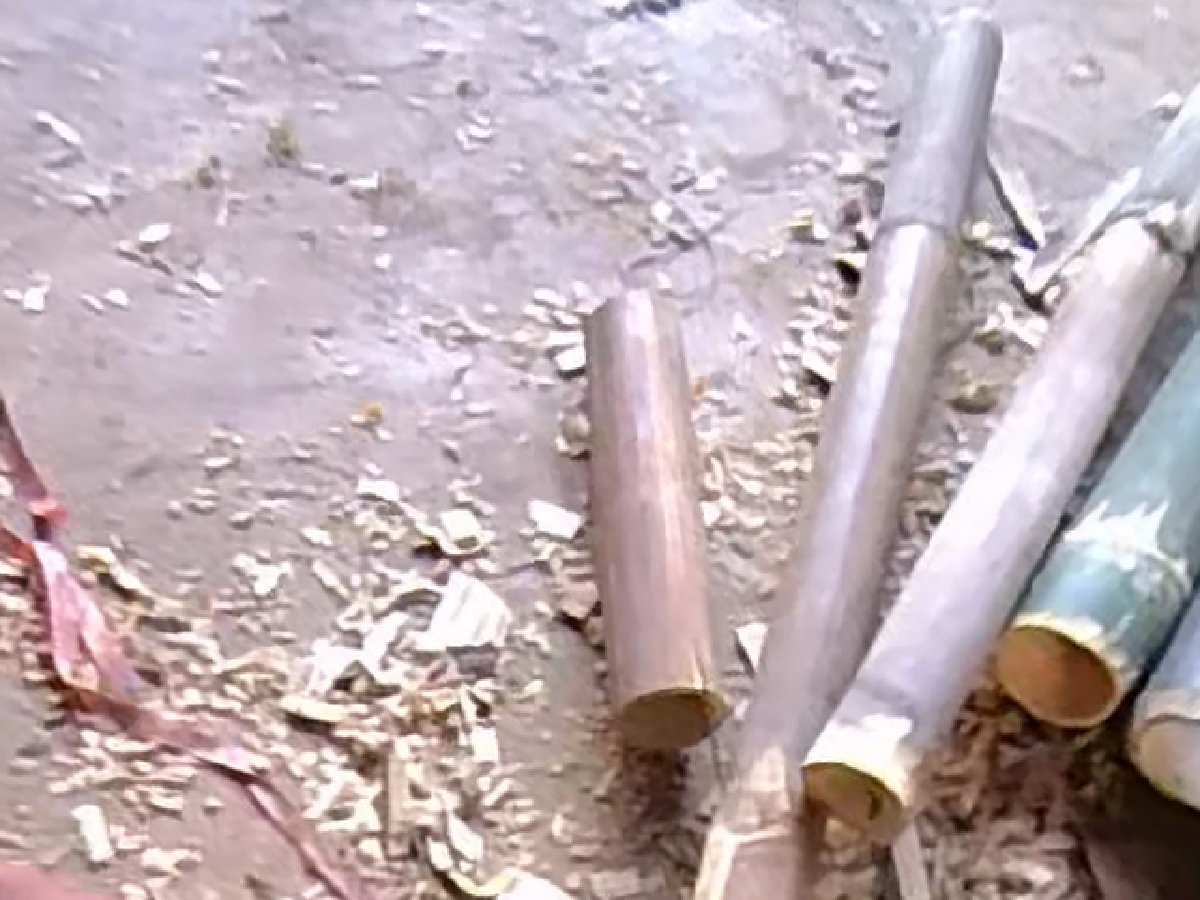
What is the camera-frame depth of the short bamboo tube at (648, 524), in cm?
72.0
